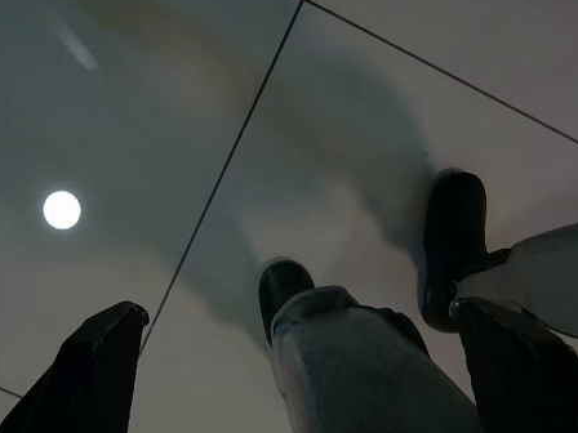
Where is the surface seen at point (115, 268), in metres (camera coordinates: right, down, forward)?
(-0.209, 0.063, 0.616)

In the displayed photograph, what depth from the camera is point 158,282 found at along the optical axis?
0.623 meters

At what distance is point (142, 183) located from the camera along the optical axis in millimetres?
613

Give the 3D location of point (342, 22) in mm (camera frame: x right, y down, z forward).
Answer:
(64, -230, 639)

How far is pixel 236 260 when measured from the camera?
0.636 meters

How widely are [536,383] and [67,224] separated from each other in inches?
23.84

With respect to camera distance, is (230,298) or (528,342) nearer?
(528,342)

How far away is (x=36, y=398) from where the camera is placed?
0.072m

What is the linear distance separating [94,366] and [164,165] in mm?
556

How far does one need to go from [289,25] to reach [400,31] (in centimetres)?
13.4

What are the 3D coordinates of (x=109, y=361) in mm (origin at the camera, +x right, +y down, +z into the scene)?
(-31, 25, 86)

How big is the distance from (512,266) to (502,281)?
2.3cm

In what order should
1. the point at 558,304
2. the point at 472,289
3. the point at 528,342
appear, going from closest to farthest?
the point at 528,342
the point at 558,304
the point at 472,289

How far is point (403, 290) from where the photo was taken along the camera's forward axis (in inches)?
26.42

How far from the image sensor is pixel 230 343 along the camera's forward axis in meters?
0.642

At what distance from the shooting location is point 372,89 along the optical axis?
25.50 inches

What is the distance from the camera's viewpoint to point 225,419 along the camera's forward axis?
2.129 feet

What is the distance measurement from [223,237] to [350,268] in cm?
16.3

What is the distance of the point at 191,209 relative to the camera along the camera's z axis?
624mm

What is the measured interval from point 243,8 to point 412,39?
0.676 feet

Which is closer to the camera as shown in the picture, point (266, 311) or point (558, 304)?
point (558, 304)

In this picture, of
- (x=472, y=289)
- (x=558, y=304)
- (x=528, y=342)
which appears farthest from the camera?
(x=472, y=289)

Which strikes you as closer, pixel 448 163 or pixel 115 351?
pixel 115 351
